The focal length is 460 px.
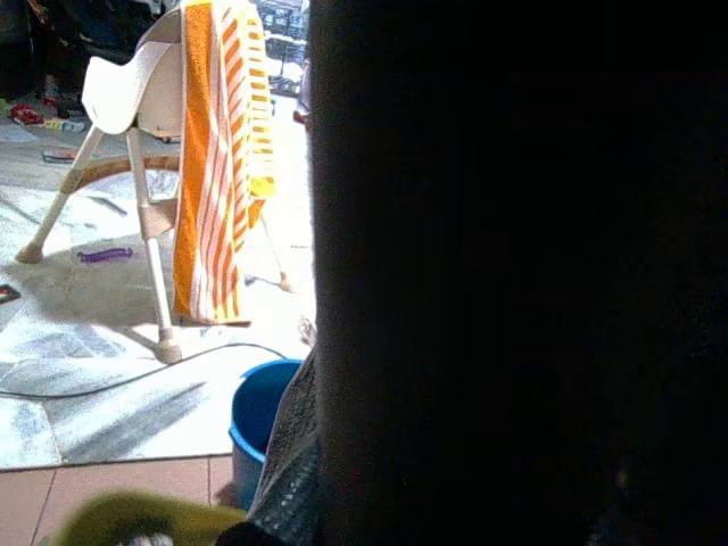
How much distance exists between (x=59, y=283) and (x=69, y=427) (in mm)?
536

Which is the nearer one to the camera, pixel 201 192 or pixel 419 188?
pixel 419 188

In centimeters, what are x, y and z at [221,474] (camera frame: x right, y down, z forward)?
(-28.7, 41.7, 92.2)

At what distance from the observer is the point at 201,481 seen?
901 millimetres

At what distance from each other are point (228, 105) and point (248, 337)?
603mm

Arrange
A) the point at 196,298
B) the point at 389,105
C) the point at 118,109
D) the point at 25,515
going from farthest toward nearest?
the point at 196,298
the point at 118,109
the point at 25,515
the point at 389,105

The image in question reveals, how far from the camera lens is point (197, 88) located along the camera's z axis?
1.04m

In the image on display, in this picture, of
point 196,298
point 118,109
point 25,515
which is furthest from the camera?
point 196,298

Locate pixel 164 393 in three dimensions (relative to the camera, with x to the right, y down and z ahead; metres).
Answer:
(-0.460, 0.291, 1.059)

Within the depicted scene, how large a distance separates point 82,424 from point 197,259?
17.67 inches

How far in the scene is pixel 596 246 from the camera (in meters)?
0.05

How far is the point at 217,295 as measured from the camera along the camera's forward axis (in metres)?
1.27

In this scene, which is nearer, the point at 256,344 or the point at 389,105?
the point at 389,105

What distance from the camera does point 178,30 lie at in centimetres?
99.0

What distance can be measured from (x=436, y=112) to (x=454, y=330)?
0.03 metres

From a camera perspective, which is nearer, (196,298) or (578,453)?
(578,453)

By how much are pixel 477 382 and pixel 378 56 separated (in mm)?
40

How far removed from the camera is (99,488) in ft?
2.81

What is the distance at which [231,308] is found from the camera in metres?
1.30

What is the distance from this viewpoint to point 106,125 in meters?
1.08

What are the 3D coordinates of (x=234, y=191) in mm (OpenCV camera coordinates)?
(-336, -192, 1193)

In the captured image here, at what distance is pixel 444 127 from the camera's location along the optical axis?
0.05 m

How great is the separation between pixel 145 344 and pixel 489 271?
50.42 inches
